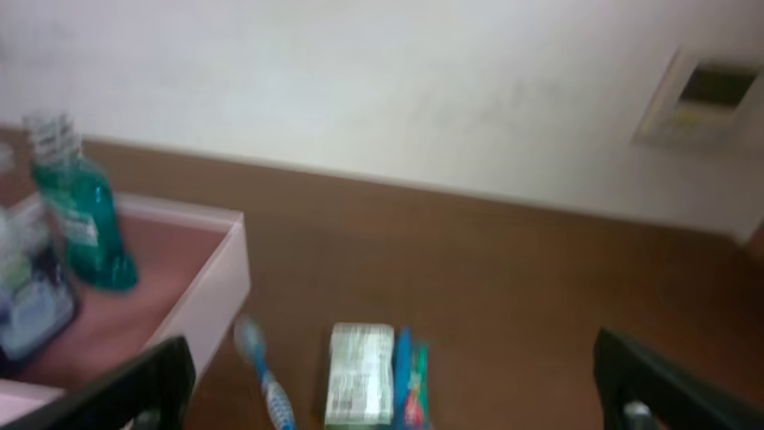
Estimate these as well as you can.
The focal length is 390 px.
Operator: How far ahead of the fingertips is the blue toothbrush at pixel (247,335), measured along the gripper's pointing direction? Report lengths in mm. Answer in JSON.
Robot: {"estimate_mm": 191}
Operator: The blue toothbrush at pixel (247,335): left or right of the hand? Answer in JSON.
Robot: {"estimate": "left"}
